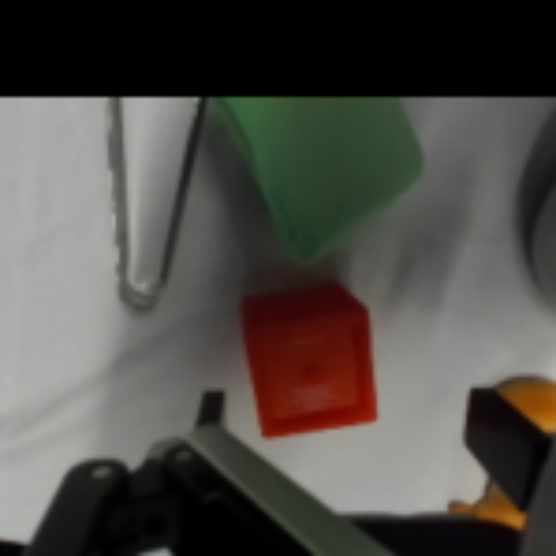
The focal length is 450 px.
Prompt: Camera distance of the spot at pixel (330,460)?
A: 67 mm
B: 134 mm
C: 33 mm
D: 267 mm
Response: D

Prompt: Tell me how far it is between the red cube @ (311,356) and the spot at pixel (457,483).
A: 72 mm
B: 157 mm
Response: B

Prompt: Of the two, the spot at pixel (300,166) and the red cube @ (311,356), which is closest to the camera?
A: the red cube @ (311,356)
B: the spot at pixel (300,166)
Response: B

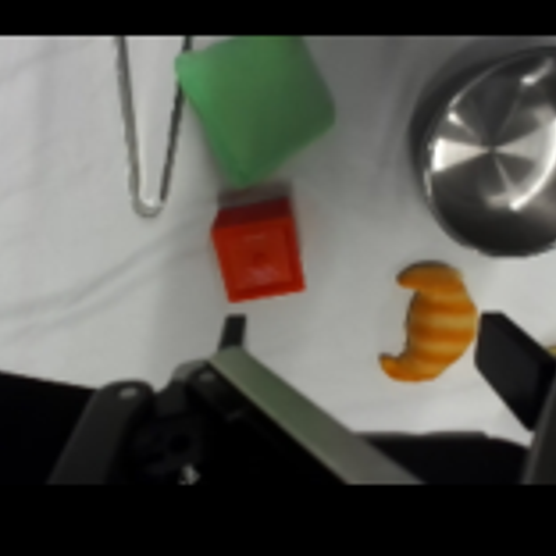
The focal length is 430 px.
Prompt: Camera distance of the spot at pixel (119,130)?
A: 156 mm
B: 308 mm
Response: B

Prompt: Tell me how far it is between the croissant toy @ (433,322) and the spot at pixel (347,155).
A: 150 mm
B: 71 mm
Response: A

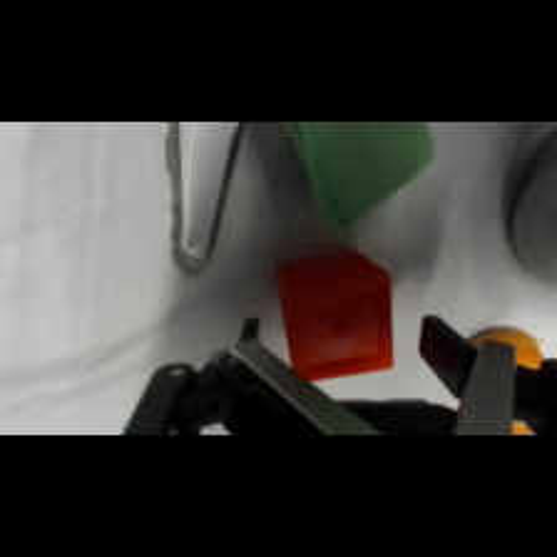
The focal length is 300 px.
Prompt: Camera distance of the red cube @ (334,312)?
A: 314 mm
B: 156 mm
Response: B

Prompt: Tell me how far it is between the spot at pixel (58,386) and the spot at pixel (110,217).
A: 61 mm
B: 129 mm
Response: B

